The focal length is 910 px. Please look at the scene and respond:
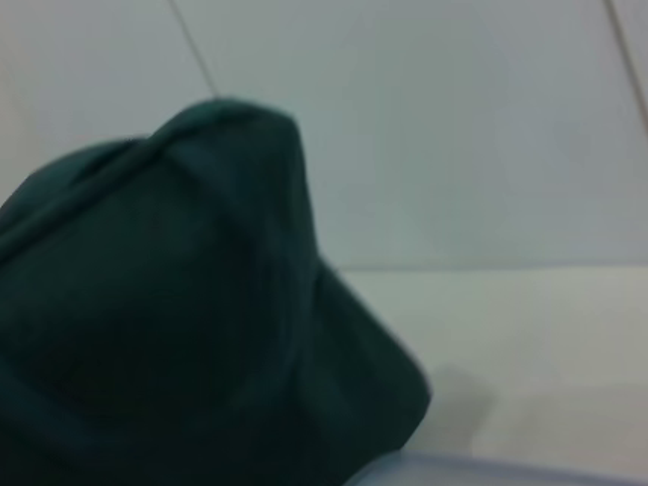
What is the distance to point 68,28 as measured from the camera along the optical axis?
3.057ft

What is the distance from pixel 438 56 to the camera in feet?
1.96

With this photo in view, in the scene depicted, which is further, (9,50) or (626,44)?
(9,50)

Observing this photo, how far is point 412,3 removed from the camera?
0.59 metres

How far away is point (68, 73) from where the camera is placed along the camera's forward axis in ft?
3.23

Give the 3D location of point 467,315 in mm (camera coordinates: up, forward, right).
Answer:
(-50, 635, 98)

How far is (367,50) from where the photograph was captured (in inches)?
25.18

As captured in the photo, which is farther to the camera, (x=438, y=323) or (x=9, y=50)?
(x=9, y=50)

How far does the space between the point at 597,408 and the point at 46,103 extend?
78.6 cm

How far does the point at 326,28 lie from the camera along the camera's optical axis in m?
0.66

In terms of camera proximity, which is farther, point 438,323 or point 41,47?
point 41,47

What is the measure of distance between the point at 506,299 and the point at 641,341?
4.76 inches

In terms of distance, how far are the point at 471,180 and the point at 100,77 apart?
46.6 cm

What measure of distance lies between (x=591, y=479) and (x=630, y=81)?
0.730ft

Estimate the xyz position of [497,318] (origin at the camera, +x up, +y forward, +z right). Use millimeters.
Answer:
(-50, 612, 115)

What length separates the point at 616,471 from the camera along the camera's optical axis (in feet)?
1.40

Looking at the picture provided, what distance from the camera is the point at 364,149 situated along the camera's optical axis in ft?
2.27

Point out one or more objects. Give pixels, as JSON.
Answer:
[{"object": "bag", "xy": [99, 423]}]
